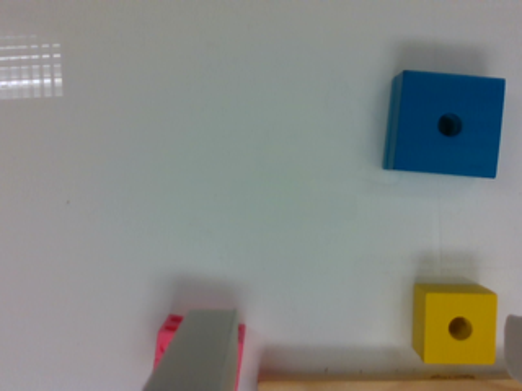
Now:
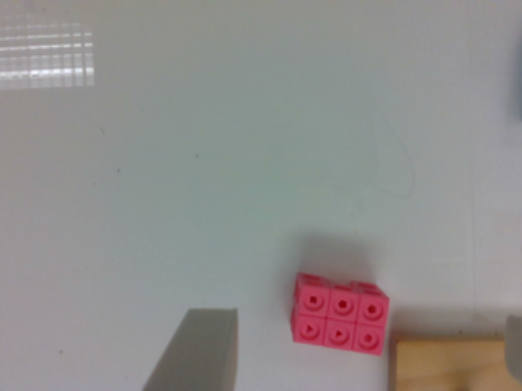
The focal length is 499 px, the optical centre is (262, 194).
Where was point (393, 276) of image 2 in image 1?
[261, 315]
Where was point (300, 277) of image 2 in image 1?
[167, 320]
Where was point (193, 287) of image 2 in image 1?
[64, 329]
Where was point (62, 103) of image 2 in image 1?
out of view
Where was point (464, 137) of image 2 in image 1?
[327, 181]
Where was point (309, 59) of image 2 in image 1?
[175, 105]
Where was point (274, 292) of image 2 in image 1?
[145, 333]
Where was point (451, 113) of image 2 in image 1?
[314, 157]
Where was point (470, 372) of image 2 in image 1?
out of view
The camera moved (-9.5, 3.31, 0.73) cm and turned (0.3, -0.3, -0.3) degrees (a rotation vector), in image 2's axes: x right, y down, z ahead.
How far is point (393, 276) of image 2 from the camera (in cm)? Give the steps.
Match in image 1: (261, 315)
Lens distortion: small
Corrected for the turn = (261, 315) rotated by (-0.3, 0.3, 0.3) degrees = (263, 318)
Parallax in x = 263 − 393 = -130 px
Pixels from centre = 263 − 262 = 1 px
Depth = (focal length × move right − pixels from centre × move ahead) / parallax = (499 × (-9.5) − 1 × 0.73) / (-130) = (-4740.5 − 0.73) / (-130) = -4741.23 / (-130) = 36.5 cm
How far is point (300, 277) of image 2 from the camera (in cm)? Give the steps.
Match in image 1: (167, 320)
Lens distortion: small
Corrected for the turn = (167, 320) rotated by (-0.3, 0.3, 0.3) degrees = (169, 322)
Parallax in x = 169 − 300 = -131 px
Pixels from centre = 169 − 262 = -93 px
Depth = (focal length × move right − pixels from centre × move ahead) / parallax = (499 × (-9.5) − (-93) × 0.73) / (-131) = (-4740.5 − (-67.89)) / (-131) = -4672.61 / (-131) = 35.7 cm
